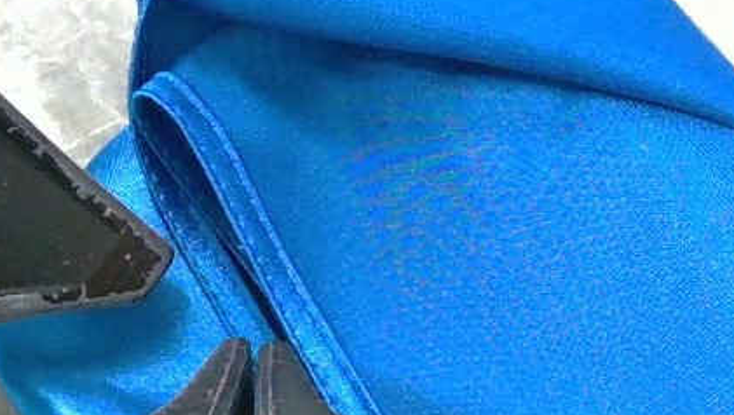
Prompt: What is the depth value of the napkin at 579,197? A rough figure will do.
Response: Maybe 15 cm.

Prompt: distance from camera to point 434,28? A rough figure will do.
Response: Its depth is about 16 cm.

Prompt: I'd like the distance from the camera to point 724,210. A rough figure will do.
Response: The camera is 14 cm from point 724,210.

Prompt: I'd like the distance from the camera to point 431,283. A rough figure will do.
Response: 15 cm or so.

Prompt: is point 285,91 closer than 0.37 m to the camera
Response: yes

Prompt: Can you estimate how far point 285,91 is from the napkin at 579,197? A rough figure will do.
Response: I get 7 cm.

